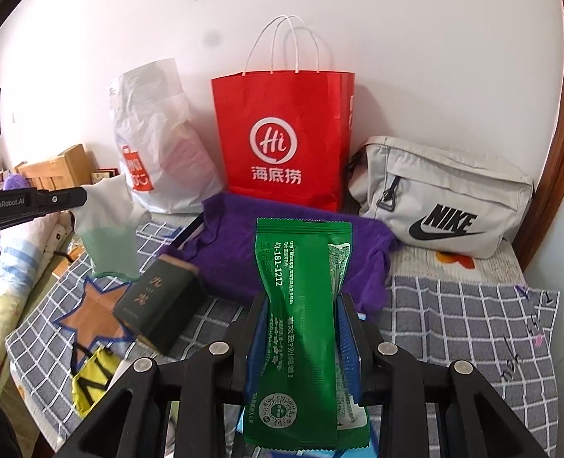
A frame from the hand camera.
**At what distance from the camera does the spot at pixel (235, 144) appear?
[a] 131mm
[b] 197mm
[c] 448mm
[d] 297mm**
c

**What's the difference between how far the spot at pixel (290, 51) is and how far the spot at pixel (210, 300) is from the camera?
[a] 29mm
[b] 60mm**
b

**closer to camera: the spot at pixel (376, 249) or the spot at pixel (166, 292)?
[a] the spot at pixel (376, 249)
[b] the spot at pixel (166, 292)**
b

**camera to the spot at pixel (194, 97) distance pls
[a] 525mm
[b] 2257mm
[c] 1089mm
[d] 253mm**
a

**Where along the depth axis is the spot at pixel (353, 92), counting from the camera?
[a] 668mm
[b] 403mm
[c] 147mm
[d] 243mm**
b

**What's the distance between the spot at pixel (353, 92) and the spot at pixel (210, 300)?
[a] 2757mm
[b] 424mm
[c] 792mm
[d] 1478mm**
b

